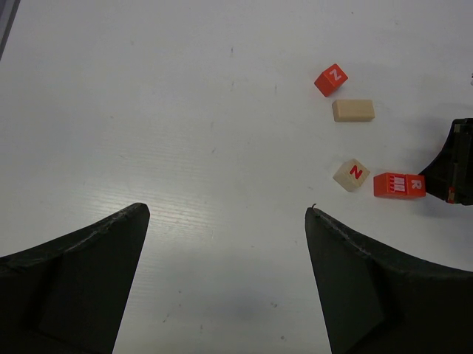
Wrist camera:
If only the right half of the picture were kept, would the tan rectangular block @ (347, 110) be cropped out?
no
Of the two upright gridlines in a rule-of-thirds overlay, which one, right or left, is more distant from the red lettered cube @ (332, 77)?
left
